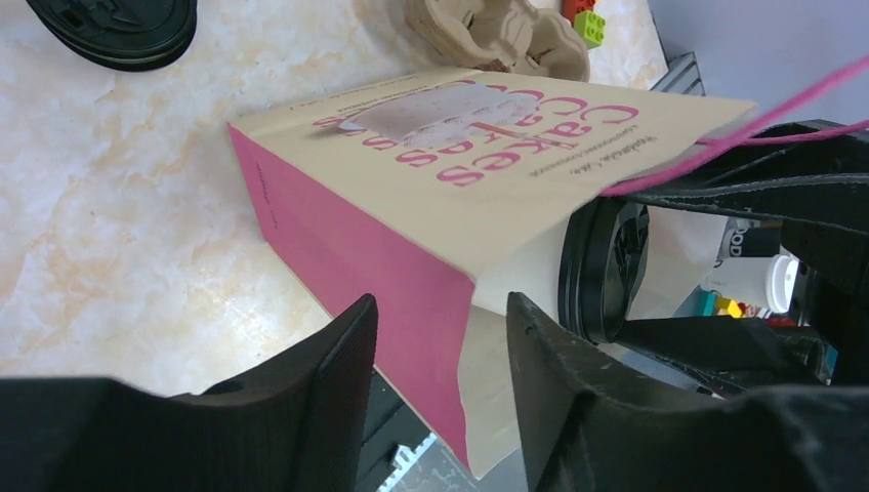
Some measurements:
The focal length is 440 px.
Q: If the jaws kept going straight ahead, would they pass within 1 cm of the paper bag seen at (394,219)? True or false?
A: False
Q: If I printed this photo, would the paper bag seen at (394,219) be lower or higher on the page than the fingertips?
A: Higher
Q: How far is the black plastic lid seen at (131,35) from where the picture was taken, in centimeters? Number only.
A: 28.6
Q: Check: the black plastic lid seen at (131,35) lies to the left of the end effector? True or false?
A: True
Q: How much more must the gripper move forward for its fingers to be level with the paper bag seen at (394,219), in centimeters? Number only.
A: 2.7
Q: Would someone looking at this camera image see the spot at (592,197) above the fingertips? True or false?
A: True
